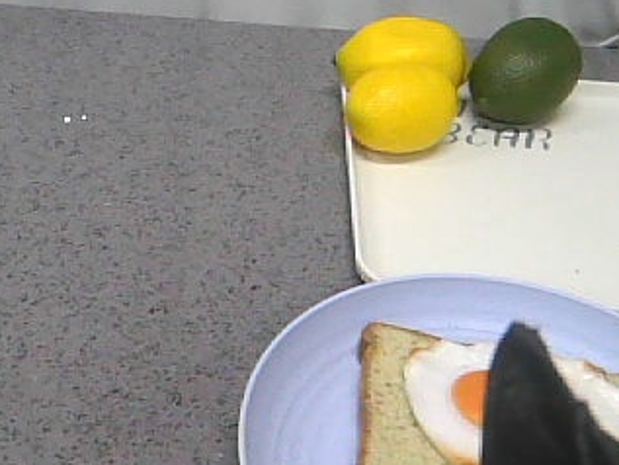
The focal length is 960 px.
How far back from the lens is the surface at (120, 88)? (Unit: centimeters) Leave out the unit. 67.3
Find the depth of the surface at (483, 317). (Unit: centimeters) Leave out the unit. 47.3
depth from camera for the surface at (348, 317)
(Unit: centimeters) Leave out the unit. 45.4
